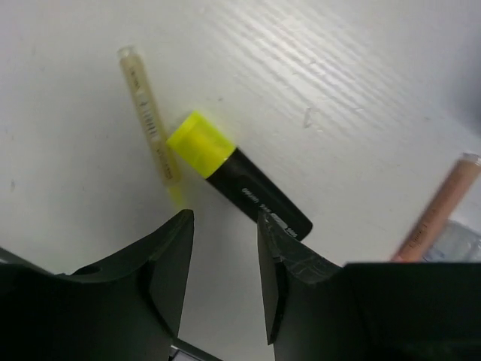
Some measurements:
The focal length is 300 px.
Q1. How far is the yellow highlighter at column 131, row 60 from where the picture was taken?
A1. Approximately 15.9 cm.

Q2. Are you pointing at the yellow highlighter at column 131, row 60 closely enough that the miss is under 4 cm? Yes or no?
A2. no

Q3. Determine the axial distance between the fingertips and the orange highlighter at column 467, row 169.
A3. Around 4.3 cm to go.

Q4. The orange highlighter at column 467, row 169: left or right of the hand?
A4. That's right.

